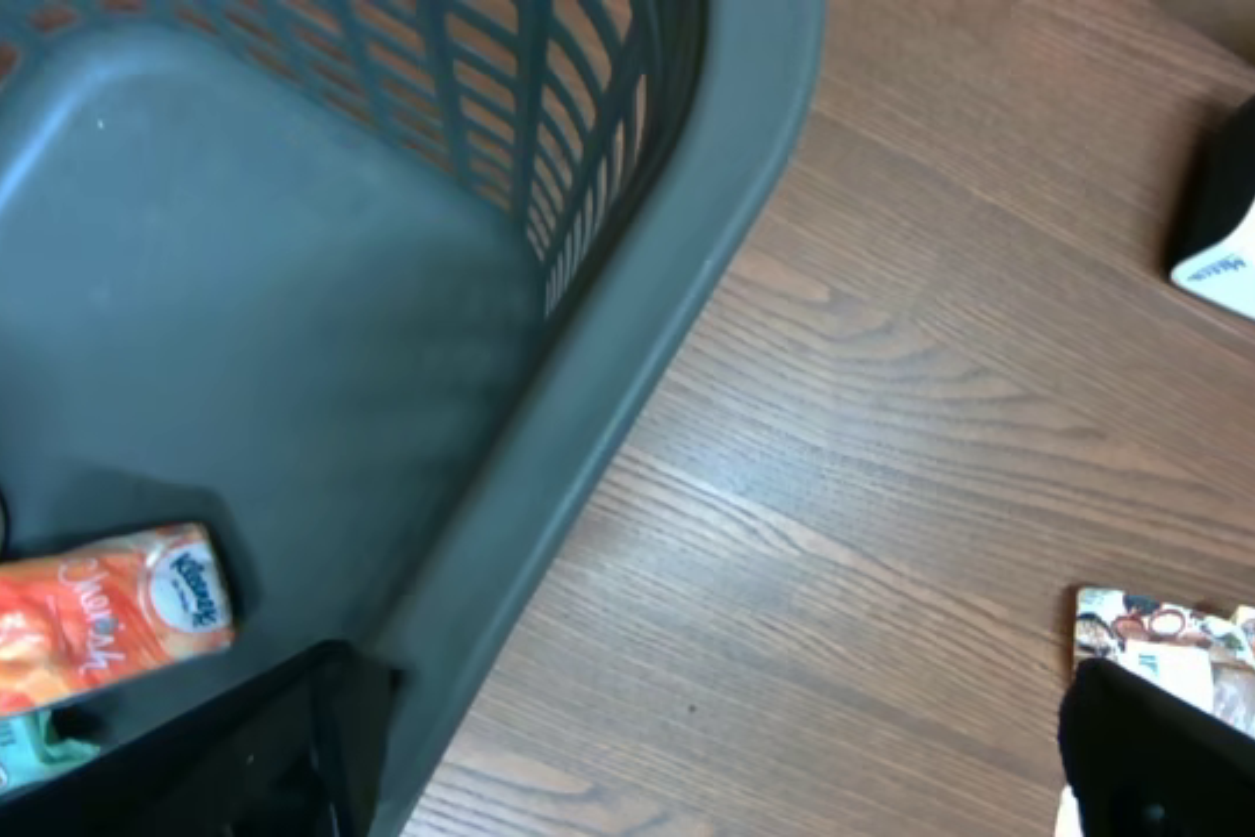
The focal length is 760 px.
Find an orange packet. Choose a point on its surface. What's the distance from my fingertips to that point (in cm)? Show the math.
Where the fingertips would meet: at (708, 688), depth ≈ 9.5 cm
Orange packet: at (105, 612), depth ≈ 27.7 cm
Forward = object depth − fingertip depth = 27.7 − 9.5 = 18.2 cm
Right of the fingertips ≈ -22.5 cm
Down from the fingertips ≈ 3.7 cm
Straight-line distance = √(forward² + right² + down²) = √(18.2² + (-22.5)² + 3.7²) = 29.2 cm
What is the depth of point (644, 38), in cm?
14.5
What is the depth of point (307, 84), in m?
0.314
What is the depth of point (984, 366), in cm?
42.8
